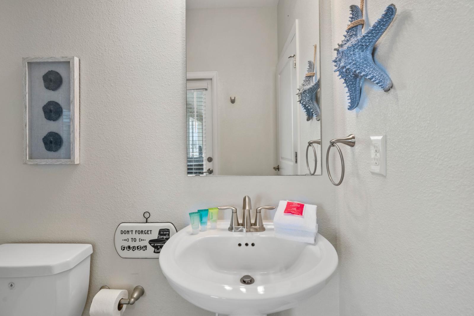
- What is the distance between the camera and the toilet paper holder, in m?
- About 1.153 m.
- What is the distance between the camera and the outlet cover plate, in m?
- About 0.877 m.
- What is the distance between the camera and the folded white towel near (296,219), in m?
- About 1.056 m.
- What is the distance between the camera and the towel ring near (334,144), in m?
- About 1.058 m.
